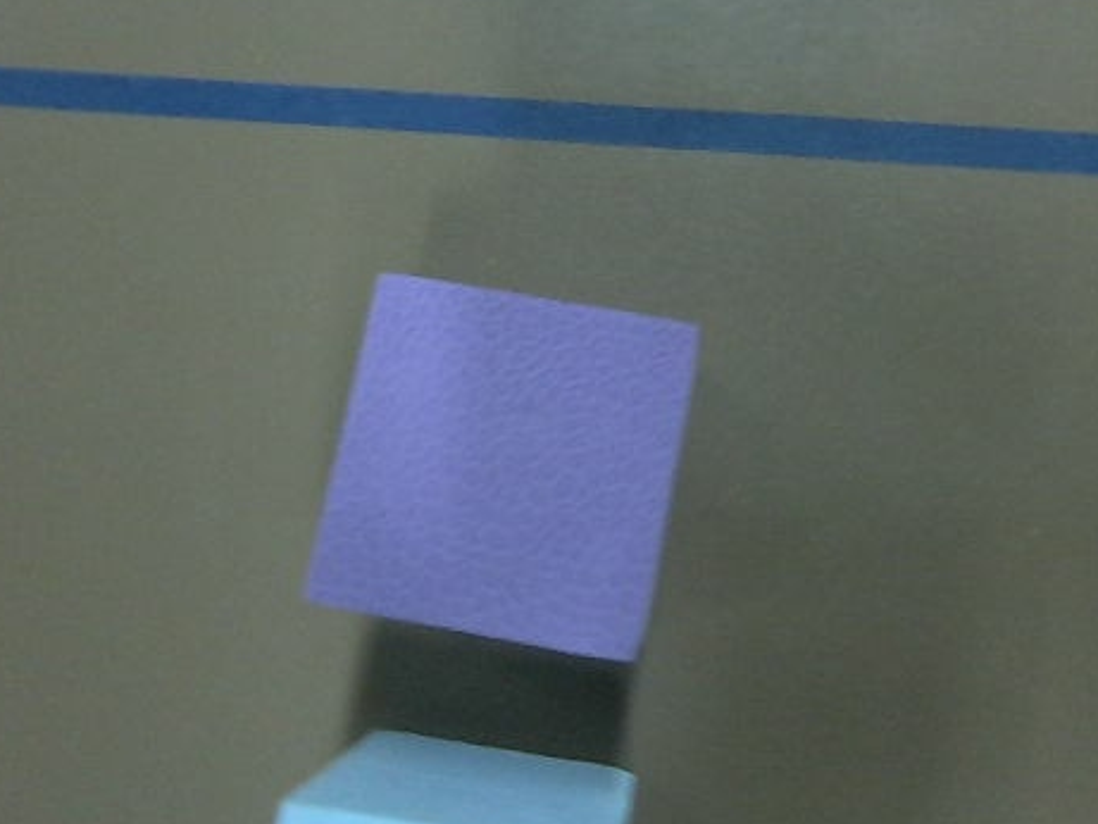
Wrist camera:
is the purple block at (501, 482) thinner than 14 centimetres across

yes

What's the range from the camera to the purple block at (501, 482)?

roughly 19.5 centimetres

